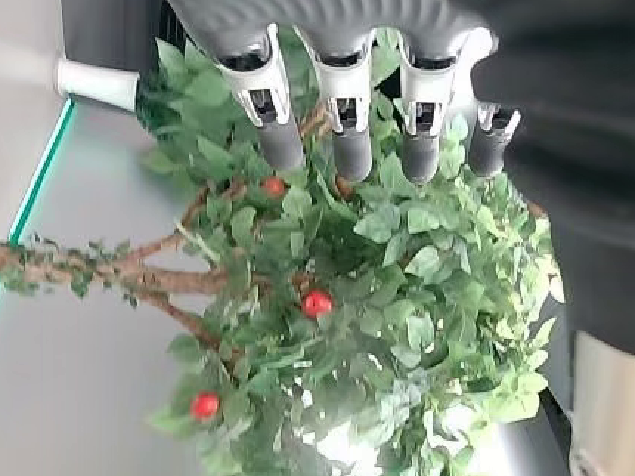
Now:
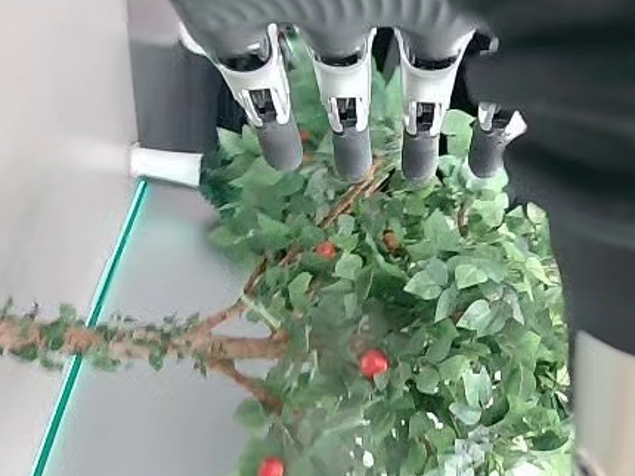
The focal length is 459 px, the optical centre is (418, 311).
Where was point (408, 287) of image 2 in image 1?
[358, 228]
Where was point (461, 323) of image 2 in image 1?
[409, 268]
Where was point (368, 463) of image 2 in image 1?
[307, 401]
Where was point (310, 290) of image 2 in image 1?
[255, 227]
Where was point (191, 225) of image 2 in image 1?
[123, 150]
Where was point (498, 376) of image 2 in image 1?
[441, 324]
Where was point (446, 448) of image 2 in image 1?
[385, 388]
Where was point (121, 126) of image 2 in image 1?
[48, 36]
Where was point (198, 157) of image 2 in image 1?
[134, 77]
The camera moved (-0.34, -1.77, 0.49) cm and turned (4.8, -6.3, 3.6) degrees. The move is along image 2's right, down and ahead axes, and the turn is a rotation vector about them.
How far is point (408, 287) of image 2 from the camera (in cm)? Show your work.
Same point in image 1: (358, 228)
Lens distortion: small
With the camera's turn undone = (358, 228) rotated by (-4.8, 6.3, -3.6) degrees = (405, 270)
Disparity in y = 270 − 287 = -17 px
Pixels from centre = 270 − 311 = -41 px
Depth = (focal length × move down − pixels from centre × move ahead) / disparity = (459 × (-1.77) − (-41) × 0.49) / (-17) = (-812.43 − (-20.09)) / (-17) = -792.34 / (-17) = 46.6 cm
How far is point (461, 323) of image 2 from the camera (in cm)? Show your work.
Same point in image 1: (409, 268)
Lens distortion: small
With the camera's turn undone = (409, 268) rotated by (-4.8, 6.3, -3.6) degrees = (458, 306)
Disparity in y = 306 − 323 = -17 px
Pixels from centre = 306 − 311 = -5 px
Depth = (focal length × move down − pixels from centre × move ahead) / disparity = (459 × (-1.77) − (-5) × 0.49) / (-17) = (-812.43 − (-2.45)) / (-17) = -809.98 / (-17) = 47.6 cm
